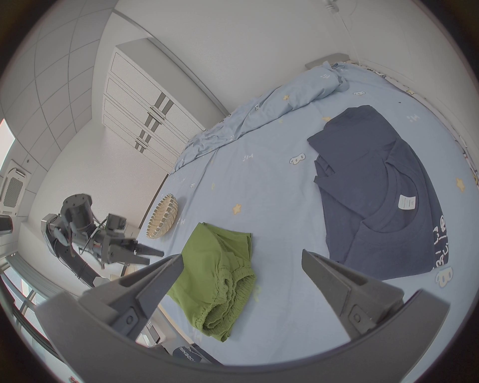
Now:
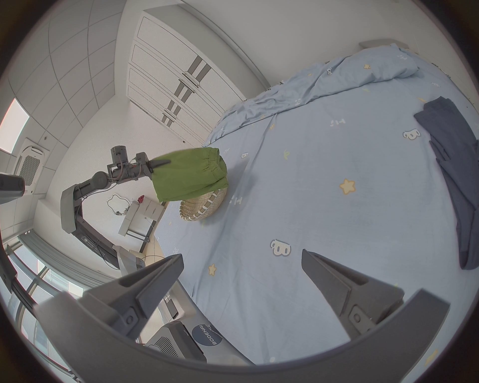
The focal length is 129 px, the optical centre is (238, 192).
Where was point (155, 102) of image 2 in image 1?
[128, 131]
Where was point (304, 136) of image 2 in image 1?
[226, 170]
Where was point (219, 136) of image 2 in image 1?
[181, 165]
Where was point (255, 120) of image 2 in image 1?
[204, 153]
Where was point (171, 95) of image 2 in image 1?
[141, 125]
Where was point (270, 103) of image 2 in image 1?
[214, 139]
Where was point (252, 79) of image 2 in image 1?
[212, 109]
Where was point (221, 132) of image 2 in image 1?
[182, 162]
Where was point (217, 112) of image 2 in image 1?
[183, 141]
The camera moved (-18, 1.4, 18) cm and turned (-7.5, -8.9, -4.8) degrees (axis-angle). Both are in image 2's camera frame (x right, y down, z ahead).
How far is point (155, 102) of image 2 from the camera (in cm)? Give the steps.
In image 1: (128, 131)
Lens distortion: too large to triangulate
Estimated depth: about 150.7 cm
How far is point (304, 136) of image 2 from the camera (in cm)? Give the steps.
In image 1: (226, 170)
Lens distortion: too large to triangulate
Estimated depth: about 38.9 cm
